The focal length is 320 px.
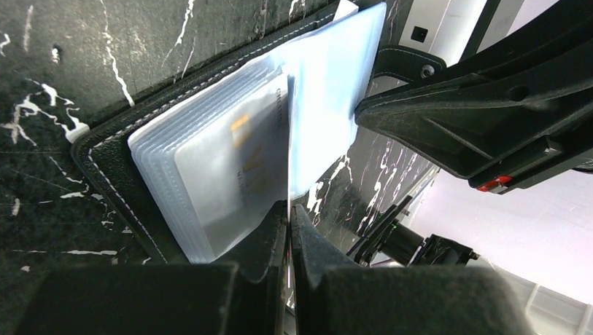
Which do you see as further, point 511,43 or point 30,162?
point 511,43

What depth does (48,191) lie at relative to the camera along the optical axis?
0.083 meters

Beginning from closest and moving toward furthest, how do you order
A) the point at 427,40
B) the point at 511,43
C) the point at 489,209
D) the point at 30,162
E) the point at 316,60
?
1. the point at 30,162
2. the point at 316,60
3. the point at 511,43
4. the point at 427,40
5. the point at 489,209

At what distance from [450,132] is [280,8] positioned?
0.120 meters

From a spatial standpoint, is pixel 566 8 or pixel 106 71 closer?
pixel 106 71

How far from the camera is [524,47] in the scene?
0.503 ft

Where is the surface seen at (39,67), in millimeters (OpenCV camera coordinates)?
(-57, -22, 69)

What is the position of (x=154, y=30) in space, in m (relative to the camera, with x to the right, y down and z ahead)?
(-0.039, -0.037, 0.085)

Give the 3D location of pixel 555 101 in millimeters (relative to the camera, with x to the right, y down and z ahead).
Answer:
(124, -31, 150)

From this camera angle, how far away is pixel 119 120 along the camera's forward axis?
0.085 meters

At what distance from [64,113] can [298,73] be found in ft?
0.277

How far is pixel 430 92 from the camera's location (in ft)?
0.570

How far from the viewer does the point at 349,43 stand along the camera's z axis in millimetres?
151

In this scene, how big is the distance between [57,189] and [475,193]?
807 mm

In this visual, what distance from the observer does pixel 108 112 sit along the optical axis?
0.282 feet

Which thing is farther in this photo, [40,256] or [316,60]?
[316,60]

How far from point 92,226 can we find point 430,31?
214 mm

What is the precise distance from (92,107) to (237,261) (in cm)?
5.6

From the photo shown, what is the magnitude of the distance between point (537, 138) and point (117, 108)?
0.191 meters

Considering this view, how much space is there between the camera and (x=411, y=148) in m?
0.199

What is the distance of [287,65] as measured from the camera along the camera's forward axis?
12.5cm

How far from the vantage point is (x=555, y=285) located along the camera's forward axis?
689mm

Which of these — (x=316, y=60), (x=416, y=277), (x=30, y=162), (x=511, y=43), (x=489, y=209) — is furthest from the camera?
(x=489, y=209)
